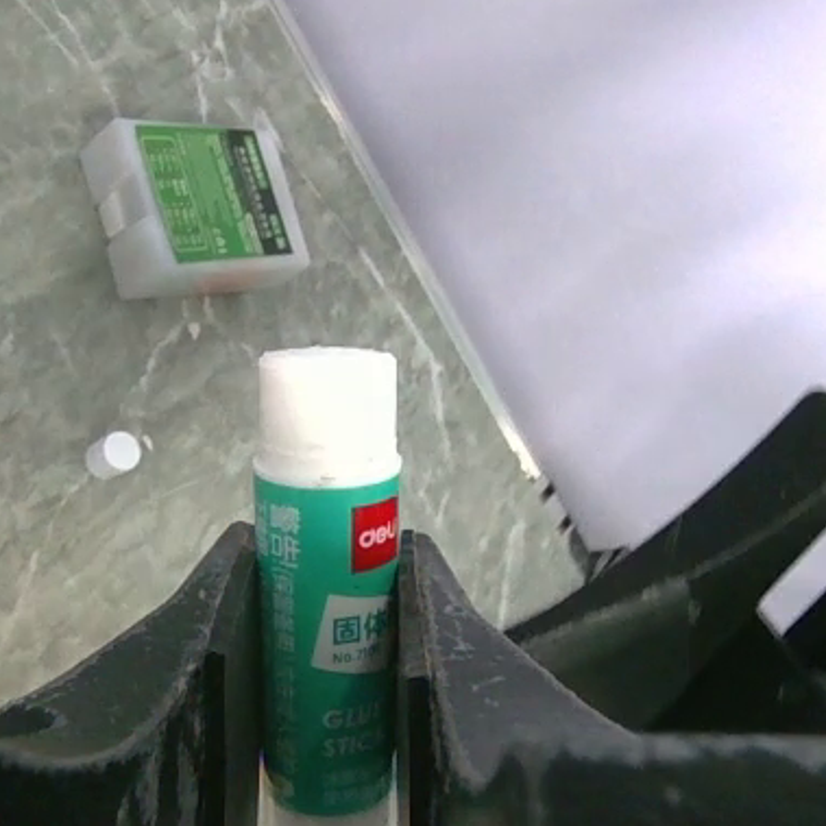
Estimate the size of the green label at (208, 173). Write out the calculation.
Physical size ~ 7.5 cm
Edge pixels: (193, 126), (235, 257)
Size in the image = sqrt((235 - 193)**2 + (257 - 126)**2) = 138 px
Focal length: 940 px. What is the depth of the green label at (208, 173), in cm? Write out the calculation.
Depth = focal length * physical size / size in the image = 940 * 7.5 / 138 = 51.1 cm
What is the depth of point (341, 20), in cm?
67.4
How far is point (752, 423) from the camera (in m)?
0.641
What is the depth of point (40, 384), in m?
0.457
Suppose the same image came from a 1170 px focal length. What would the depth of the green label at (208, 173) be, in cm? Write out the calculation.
Depth = focal length * physical size / size in the image = 1170 * 7.5 / 138 = 63.6 cm
